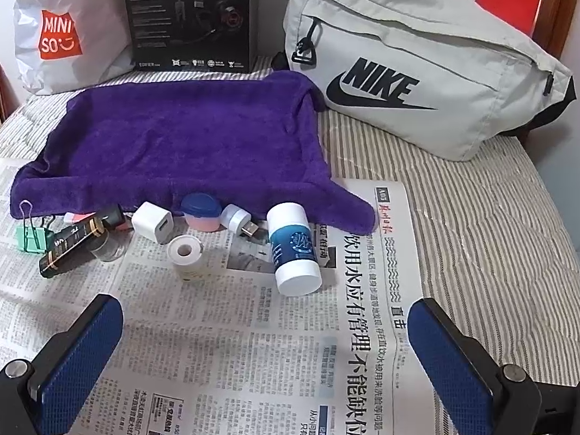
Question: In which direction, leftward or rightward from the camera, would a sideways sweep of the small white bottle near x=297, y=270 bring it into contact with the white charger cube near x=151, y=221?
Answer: Leftward.

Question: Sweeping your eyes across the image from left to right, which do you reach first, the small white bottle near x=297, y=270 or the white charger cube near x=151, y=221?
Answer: The white charger cube.

